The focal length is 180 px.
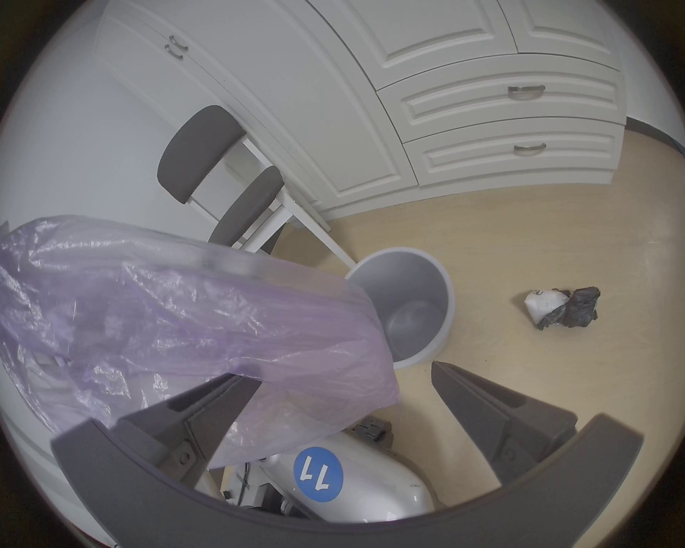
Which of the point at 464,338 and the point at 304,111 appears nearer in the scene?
the point at 464,338

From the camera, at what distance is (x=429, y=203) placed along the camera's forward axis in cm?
66.8

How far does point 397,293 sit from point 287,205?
36.1 cm

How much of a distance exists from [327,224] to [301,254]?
0.709 feet

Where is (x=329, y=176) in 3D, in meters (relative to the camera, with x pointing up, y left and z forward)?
(0.402, 0.055, 0.709)

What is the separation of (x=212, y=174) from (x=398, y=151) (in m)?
0.97

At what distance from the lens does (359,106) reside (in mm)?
425

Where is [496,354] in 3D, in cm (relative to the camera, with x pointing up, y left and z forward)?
(-18.8, -36.3, 33.6)

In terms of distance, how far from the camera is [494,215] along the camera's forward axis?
1.595 feet

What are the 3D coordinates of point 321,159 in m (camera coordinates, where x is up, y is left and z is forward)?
(0.440, 0.083, 0.639)

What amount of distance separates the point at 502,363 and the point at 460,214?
0.48 metres

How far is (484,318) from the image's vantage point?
15.44 inches

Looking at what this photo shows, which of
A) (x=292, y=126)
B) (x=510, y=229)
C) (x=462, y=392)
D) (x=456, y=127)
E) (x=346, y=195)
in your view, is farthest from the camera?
(x=346, y=195)

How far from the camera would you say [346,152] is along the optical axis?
1.926 ft

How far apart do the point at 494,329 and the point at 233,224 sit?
2.337 feet

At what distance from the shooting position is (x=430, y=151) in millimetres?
492

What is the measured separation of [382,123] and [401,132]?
0.07 metres

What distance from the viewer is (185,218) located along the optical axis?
0.79 metres

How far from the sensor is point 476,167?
0.48 m

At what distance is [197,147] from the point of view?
47.9 centimetres

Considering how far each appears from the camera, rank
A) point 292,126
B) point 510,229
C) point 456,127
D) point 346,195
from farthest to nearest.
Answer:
1. point 346,195
2. point 292,126
3. point 510,229
4. point 456,127

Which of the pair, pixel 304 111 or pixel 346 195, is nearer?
pixel 304 111

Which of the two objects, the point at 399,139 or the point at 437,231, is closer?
the point at 399,139
